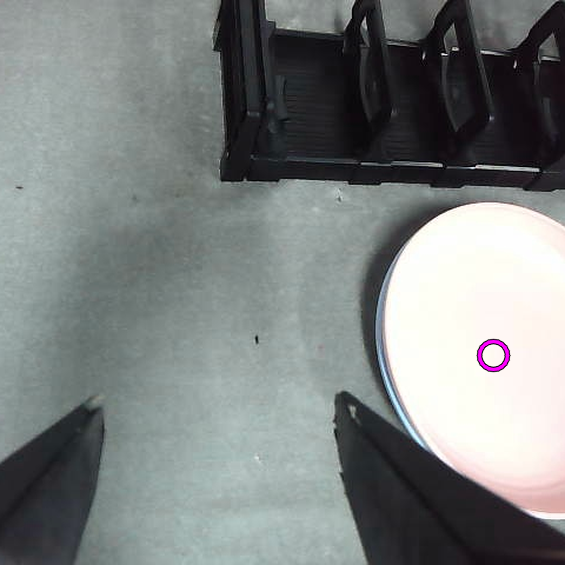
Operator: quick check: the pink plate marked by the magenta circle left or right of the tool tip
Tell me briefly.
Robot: right
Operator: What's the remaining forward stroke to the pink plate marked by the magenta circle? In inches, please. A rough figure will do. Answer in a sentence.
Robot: The pink plate marked by the magenta circle is 9in ahead.
